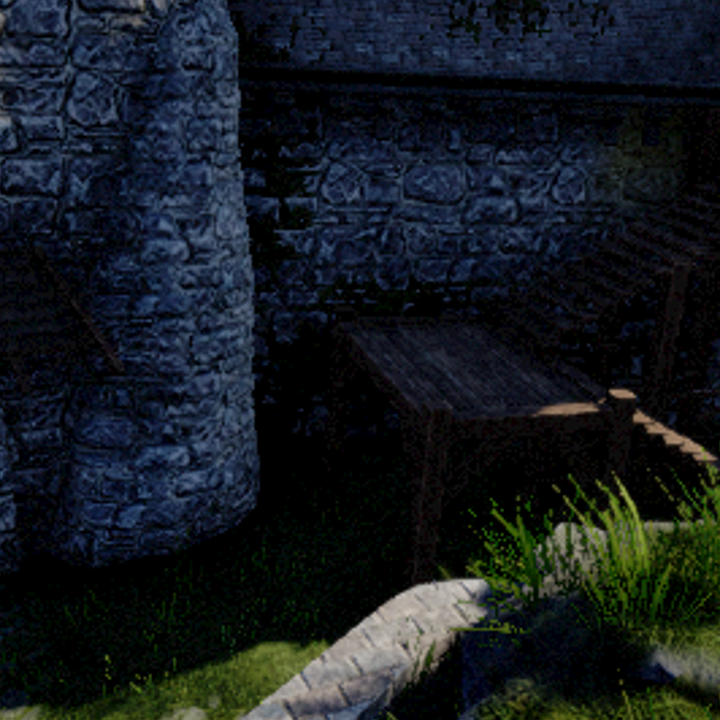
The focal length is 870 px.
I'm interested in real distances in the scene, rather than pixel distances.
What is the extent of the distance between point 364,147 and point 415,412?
590cm

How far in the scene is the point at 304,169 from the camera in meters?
16.0

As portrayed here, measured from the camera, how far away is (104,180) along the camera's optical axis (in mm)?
12525

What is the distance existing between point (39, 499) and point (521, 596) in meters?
10.4

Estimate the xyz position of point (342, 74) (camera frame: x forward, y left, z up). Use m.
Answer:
(14.98, 0.33, 5.19)

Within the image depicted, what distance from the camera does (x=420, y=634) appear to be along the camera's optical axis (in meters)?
6.12

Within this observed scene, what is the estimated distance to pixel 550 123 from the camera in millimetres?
17359

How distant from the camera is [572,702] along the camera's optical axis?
16.9 feet

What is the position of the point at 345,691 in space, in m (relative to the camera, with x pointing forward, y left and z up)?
(5.76, 0.13, -1.94)

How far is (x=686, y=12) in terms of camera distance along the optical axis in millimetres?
16851

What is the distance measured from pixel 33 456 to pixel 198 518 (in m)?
2.79

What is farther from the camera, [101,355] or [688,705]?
[101,355]

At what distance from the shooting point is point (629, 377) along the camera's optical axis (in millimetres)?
20536

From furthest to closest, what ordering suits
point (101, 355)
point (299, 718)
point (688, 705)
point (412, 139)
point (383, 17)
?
point (412, 139), point (383, 17), point (101, 355), point (299, 718), point (688, 705)

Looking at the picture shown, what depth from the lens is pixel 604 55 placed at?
54.5 ft

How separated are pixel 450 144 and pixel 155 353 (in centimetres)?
731

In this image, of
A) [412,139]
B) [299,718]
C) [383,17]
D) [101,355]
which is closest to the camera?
[299,718]

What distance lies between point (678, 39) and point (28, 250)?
13078mm

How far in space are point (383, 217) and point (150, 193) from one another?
220 inches

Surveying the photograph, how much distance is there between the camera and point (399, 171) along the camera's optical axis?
1665cm

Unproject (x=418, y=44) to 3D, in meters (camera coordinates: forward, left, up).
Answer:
(15.25, -1.05, 5.82)

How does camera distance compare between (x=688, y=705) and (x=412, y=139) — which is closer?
(x=688, y=705)
